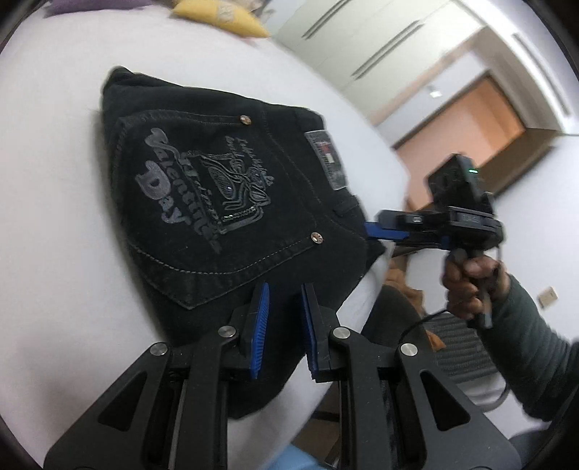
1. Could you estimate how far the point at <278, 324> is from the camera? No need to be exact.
In camera coordinates, the point at <278, 324> has a depth of 124 mm.
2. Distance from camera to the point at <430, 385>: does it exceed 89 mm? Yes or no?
No
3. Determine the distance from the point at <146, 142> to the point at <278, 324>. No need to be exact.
The point at <146, 142> and the point at <278, 324> are 129 mm apart.
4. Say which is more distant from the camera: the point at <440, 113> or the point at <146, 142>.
In this photo, of the point at <440, 113> and the point at <146, 142>, the more distant one is the point at <440, 113>.
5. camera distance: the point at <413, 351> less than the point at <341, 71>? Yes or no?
Yes
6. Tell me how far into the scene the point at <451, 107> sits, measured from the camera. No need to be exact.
From where the picture was taken, the point at <451, 107> is about 1941 mm away.
